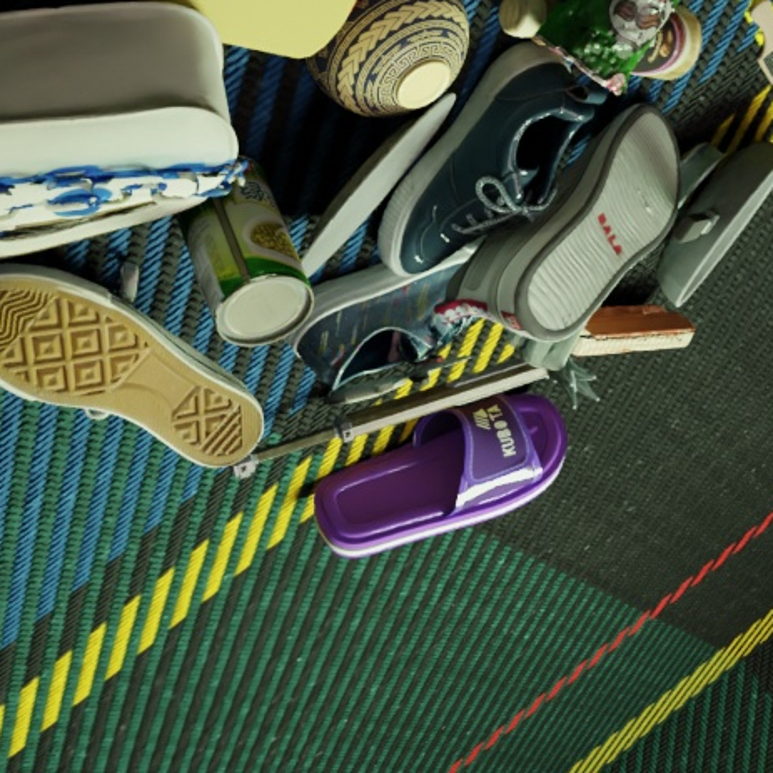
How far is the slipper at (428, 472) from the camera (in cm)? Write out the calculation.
Edges: (315, 512), (568, 436)
True size across the line of sight ≈ 25.3 cm
Size in the image = √((568 − 315)² + (512 − 436)²) = 264 px
Focal length ≈ 1530 px
Distance from the camera = focal length × true size ÷ size in the image = 1530 × 25.3 ÷ 264 = 146.6 cm
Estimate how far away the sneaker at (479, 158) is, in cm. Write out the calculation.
Edges: (569, 63), (403, 274)
True size across the line of sight ≈ 20.4 cm
Size in the image = √((569 − 403)² + (274 − 63)²) = 268 px
Distance from the camera = focal length × true size ÷ size in the image = 1530 × 20.4 ÷ 268 = 116.5 cm
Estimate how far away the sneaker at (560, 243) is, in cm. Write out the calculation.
Edges: (652, 106), (464, 315)
True size across the line of sight ≈ 22.8 cm
Size in the image = √((652 − 464)² + (315 − 106)²) = 281 px
Distance from the camera = focal length × true size ÷ size in the image = 1530 × 22.8 ÷ 281 = 124.1 cm
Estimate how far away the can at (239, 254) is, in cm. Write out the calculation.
Edges: (215, 199), (279, 340)
True size across the line of sight ≈ 10.3 cm
Size in the image = √((279 − 215)² + (340 − 199)²) = 155 px
Distance from the camera = focal length × true size ÷ size in the image = 1530 × 10.3 ÷ 155 = 101.7 cm
